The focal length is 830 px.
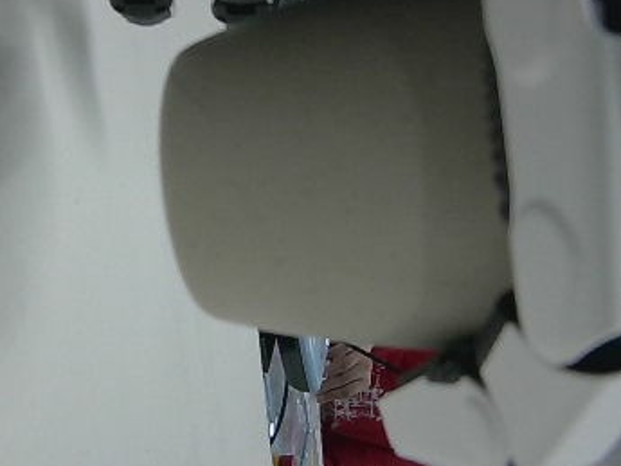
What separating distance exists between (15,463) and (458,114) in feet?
0.63

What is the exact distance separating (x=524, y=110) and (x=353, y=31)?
35 millimetres

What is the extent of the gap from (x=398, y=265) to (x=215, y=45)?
4.3 centimetres

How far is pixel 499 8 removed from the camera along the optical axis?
0.272 ft

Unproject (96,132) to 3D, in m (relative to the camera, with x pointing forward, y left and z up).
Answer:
(0.296, 0.078, 0.036)

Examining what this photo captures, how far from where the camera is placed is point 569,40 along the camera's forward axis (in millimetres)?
77

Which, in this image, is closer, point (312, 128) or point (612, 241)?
point (612, 241)

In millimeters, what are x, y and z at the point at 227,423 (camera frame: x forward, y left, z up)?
(491, 48, -110)

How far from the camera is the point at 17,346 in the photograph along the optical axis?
0.24 meters

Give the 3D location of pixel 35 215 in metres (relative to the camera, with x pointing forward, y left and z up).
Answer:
(0.252, 0.085, 0.005)

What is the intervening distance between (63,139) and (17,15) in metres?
0.05

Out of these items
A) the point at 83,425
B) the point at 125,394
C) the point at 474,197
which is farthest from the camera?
the point at 125,394

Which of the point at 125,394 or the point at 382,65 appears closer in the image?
the point at 382,65

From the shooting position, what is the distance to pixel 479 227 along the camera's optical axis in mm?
106

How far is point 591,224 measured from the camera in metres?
0.08

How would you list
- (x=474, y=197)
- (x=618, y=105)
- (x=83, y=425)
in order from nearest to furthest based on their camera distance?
(x=618, y=105) → (x=474, y=197) → (x=83, y=425)

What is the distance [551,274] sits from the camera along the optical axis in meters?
0.09

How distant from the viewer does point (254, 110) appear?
11.4cm

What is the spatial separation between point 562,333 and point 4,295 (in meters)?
0.19

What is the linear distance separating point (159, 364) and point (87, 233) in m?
0.10

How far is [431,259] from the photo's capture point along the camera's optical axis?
4.30 inches

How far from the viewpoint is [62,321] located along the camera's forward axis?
0.27 meters

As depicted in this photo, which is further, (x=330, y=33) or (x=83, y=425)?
(x=83, y=425)
